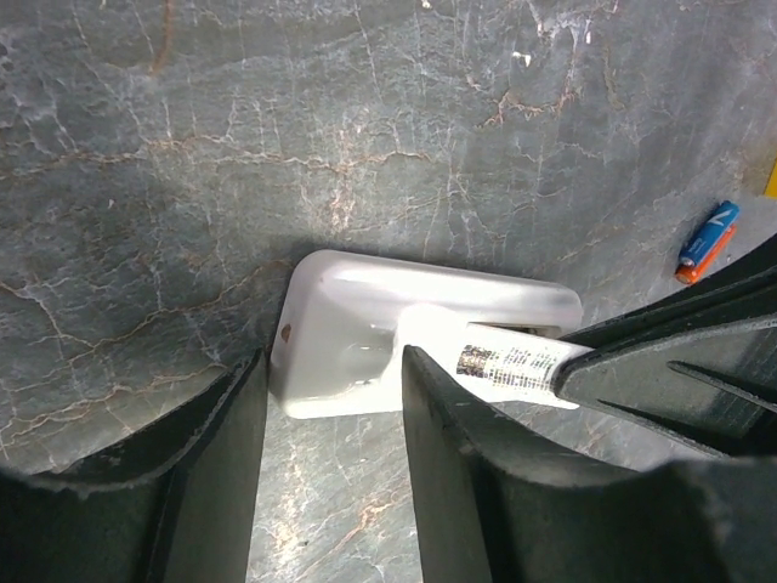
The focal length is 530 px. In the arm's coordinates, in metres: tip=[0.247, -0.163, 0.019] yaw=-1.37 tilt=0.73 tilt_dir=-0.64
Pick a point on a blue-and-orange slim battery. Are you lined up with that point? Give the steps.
Blue-and-orange slim battery: at (708, 242)
Going straight down, the gripper lands at: (333, 358)
Error right in the picture ≈ 0.248 m
Error up in the picture ≈ -0.014 m (measured in the arm's xy plane; from this camera angle, the point appears above the landing spot)
Picture right, in the arm's axes = (cos(yaw), sin(yaw)) = (cos(-1.37), sin(-1.37)) = (0.199, -0.980)
Picture up, in the arm's axes = (-sin(yaw), cos(yaw)) = (0.980, 0.199)
Move = error right × picture right + error up × picture up = 0.248 × (0.199, -0.980) + (-0.014) × (0.980, 0.199) = (0.036, -0.246) m
Goal = tip + move = (0.247, -0.163) + (0.036, -0.246) = (0.283, -0.409) m
Distance to move = √(0.036² + (-0.246)²) = 0.249 m
Lined up (within 0.02 m)? 0.249 ≥ 0.02, so no
